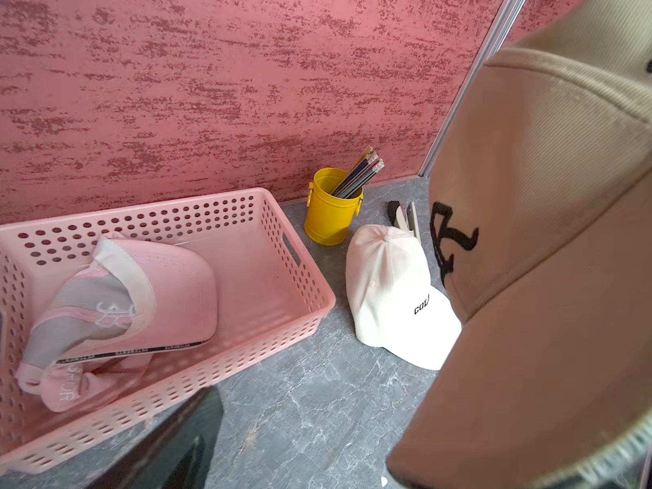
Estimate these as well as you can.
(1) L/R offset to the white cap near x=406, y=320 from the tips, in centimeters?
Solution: right 9.0 cm
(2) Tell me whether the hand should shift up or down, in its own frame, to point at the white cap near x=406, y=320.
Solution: down
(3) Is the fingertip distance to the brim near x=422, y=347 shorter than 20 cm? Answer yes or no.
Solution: no
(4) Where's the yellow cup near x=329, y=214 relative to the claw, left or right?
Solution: left
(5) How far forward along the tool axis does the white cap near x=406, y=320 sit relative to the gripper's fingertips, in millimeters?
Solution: 277 mm
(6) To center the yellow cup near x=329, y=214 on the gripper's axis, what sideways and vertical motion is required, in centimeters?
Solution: left 3.7 cm / down 10.0 cm
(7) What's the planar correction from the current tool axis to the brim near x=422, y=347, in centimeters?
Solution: right 12.0 cm / down 26.2 cm
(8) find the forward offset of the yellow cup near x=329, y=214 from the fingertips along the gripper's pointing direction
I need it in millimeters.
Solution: 416 mm
